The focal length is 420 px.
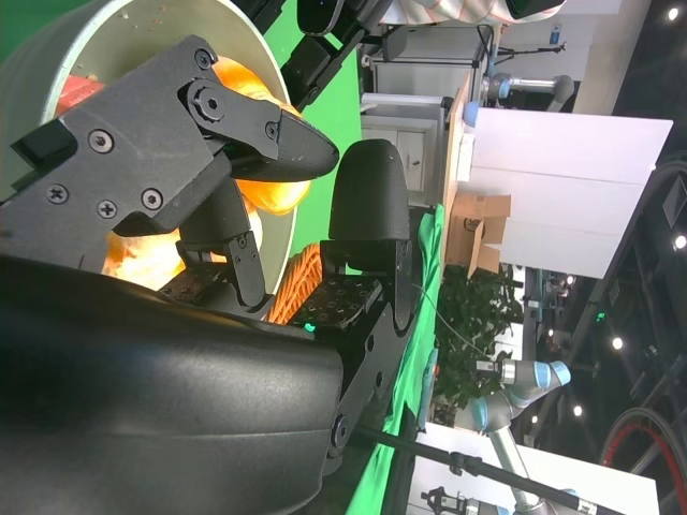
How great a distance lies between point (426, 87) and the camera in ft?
7.32

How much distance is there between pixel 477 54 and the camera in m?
2.18

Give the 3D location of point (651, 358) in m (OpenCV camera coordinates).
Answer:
(3.199, 1.087, 4.365)

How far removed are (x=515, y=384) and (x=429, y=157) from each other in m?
1.35

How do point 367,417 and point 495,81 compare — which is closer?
point 367,417

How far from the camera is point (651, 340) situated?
14.446 feet

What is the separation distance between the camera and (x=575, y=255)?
2629mm

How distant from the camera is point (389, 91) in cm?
230.1

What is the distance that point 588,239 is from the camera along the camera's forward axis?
2.52m

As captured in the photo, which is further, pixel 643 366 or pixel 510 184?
pixel 643 366

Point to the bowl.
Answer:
(141, 20)

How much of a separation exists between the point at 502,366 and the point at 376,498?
0.53 meters

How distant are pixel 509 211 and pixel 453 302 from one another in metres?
2.17

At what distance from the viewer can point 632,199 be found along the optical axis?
2.28m

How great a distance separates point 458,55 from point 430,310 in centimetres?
150.6

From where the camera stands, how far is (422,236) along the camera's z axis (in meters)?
1.27

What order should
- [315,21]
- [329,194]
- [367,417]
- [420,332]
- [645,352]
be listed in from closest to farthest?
[315,21] → [329,194] → [367,417] → [420,332] → [645,352]

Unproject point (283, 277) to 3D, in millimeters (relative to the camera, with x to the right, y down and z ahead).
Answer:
(-51, 16, 326)
